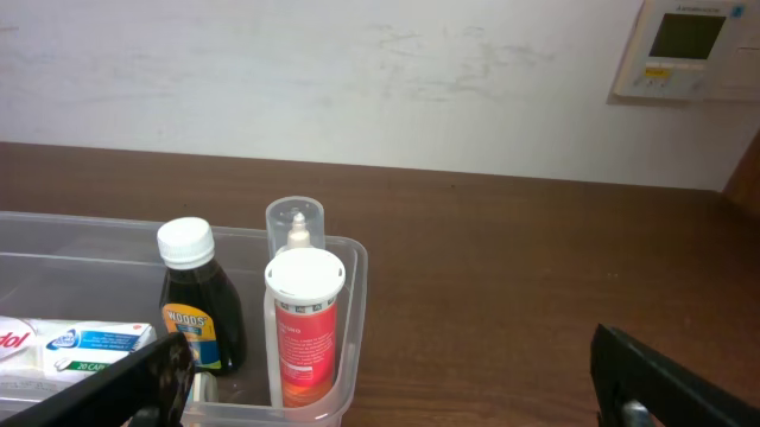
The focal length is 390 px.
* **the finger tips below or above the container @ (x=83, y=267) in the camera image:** below
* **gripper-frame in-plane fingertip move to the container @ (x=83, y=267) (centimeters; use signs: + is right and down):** (-20.9, 7.7)
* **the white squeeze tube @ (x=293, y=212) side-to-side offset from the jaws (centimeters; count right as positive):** -4.4
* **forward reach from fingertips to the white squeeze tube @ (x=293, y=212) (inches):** 4.4
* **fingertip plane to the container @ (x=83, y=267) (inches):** 6.2
